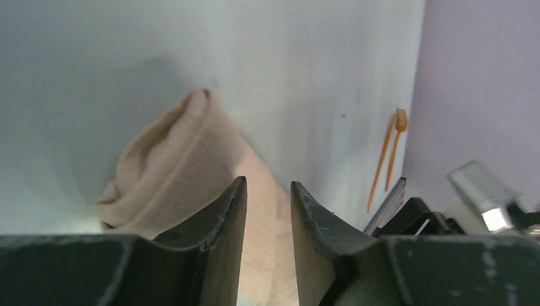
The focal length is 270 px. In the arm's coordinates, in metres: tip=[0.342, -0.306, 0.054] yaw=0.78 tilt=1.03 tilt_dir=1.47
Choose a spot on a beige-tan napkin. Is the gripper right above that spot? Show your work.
Beige-tan napkin: at (184, 159)
Spot straight below the gripper: (211, 168)
Offset right in the picture ≈ -0.019 m
Offset up in the picture ≈ 0.012 m
Picture right, in the arm's axes = (cos(yaw), sin(yaw)) = (cos(0.78), sin(0.78)) = (0.711, 0.703)
Picture up, in the arm's axes = (-sin(yaw), cos(yaw)) = (-0.703, 0.711)
Move = offset right · picture right + offset up · picture up = -0.019 · (0.711, 0.703) + 0.012 · (-0.703, 0.711) = (-0.022, -0.005) m
Target = tip + move = (0.342, -0.306) + (-0.022, -0.005) = (0.320, -0.311) m
Length of the move = √((-0.022)² + (-0.005)²) = 0.023 m
Lined up (within 0.02 m)? 0.023 ≥ 0.02, so no
